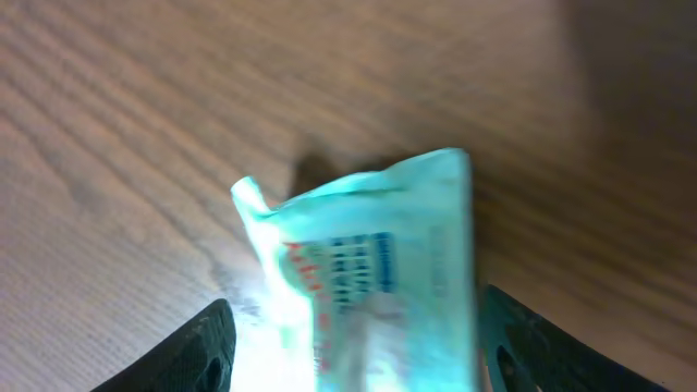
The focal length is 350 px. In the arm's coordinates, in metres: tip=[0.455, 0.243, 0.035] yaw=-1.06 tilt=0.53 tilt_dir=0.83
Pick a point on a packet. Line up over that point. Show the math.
Packet: pixel (370, 261)
Where the gripper would land: (356, 306)
Offset right in the image ≈ 0.005 m
Offset up in the image ≈ 0.015 m
Image right, in the arm's axes = (cos(yaw), sin(yaw)) = (cos(-1.06), sin(-1.06)) = (0.489, -0.872)
Image up, in the arm's axes = (-sin(yaw), cos(yaw)) = (0.872, 0.489)
Move = offset right × image right + offset up × image up = 0.005 × (0.489, -0.872) + 0.015 × (0.872, 0.489) = (0.016, 0.003) m
Target = tip + move = (0.455, 0.243) + (0.016, 0.003) = (0.471, 0.246) m
Length of the move = √(0.016² + 0.003²) = 0.016 m
Lined up to begin with (within 0.02 m)? 0.016 < 0.02, so yes
